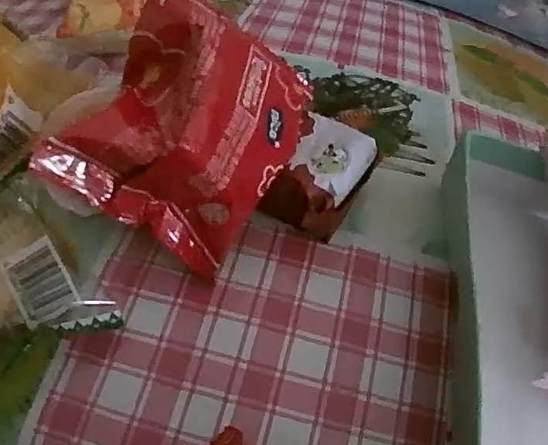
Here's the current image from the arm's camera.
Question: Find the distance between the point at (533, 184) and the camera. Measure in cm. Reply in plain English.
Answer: It's 18.9 cm away.

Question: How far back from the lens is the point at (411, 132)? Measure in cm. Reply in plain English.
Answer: Roughly 22.6 cm from the viewpoint.

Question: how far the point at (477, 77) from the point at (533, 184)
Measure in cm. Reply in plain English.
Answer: 11.6 cm

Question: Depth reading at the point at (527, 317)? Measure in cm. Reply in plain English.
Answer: Roughly 16.1 cm.

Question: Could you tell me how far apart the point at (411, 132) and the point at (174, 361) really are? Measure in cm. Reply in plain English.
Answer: Estimated: 15.7 cm.

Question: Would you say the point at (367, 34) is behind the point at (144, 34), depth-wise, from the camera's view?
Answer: Yep.

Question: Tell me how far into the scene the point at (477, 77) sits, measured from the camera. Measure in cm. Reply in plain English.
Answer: Its depth is about 27.6 cm.

